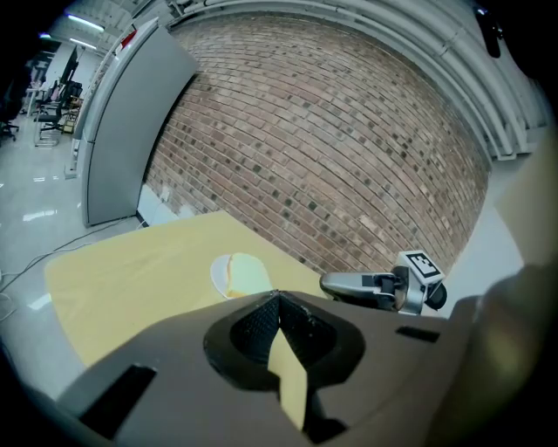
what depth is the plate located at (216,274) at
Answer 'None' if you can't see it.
It's about 27.6 centimeters away.

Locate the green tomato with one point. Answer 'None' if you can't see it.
None

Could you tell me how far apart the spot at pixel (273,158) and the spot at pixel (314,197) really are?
I get 32.6 centimeters.

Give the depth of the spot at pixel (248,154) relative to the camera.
Around 72.9 centimeters.

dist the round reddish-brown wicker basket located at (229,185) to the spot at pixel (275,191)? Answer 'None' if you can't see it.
None

